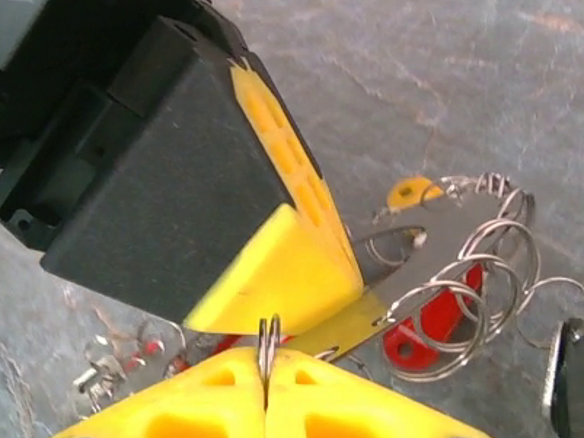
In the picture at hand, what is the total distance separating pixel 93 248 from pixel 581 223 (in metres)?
0.186

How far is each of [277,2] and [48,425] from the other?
327 mm

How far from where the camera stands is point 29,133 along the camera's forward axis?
0.386 ft

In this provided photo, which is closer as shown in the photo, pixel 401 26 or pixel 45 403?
pixel 45 403

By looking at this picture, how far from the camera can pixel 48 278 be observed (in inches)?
11.22

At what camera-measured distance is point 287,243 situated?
4.48 inches

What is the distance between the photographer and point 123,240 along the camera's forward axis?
11.8 centimetres

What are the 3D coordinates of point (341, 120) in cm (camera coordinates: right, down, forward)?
(2.7, -5.4, 30.6)

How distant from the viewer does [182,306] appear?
119 millimetres

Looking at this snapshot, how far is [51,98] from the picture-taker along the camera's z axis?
0.370 feet

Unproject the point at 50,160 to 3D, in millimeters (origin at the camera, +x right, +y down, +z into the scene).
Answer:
(-54, -13, 124)

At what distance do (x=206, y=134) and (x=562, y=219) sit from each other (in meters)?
0.171

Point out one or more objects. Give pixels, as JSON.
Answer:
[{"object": "red tag", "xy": [433, 332]}, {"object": "black fob", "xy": [571, 400]}]

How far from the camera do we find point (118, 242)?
11.9 centimetres

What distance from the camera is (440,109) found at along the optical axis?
29.0 cm

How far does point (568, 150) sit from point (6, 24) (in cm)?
23.2

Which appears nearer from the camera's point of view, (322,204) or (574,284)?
(322,204)

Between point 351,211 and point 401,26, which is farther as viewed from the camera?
point 401,26
